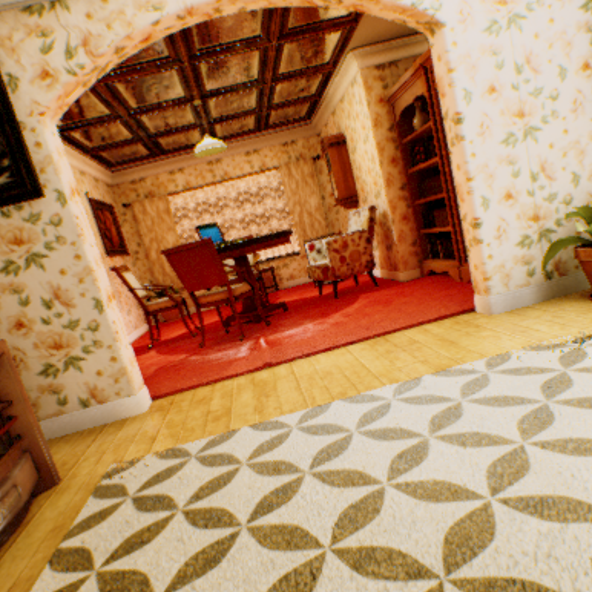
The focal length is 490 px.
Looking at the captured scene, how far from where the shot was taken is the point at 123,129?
767cm

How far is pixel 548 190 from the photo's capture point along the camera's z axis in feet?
13.5

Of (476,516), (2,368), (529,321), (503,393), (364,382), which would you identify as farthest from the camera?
(529,321)

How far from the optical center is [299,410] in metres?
3.04

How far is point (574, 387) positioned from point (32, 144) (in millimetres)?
3811

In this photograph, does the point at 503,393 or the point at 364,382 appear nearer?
the point at 503,393

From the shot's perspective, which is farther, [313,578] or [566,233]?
[566,233]

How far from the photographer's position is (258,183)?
11.0 m

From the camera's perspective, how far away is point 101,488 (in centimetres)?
260

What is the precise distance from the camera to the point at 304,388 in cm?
346

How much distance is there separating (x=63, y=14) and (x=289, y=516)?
3666 millimetres

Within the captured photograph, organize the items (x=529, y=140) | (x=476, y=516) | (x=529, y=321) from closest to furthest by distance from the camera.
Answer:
(x=476, y=516), (x=529, y=321), (x=529, y=140)

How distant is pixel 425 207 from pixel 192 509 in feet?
19.6

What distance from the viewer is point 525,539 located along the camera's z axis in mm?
1349

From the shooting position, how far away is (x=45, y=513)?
2.48m

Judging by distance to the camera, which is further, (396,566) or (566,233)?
(566,233)

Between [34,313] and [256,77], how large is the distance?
4.60 metres

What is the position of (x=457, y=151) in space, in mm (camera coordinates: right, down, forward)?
(1321, -1146, 4104)

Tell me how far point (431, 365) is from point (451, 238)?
3689 mm

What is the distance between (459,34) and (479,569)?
3862 mm

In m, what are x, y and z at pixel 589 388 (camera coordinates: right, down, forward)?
(1.39, 0.45, 2.25)

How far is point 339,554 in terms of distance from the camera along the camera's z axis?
1.48m

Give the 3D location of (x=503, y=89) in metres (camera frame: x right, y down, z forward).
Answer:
(1.63, -1.58, 4.00)
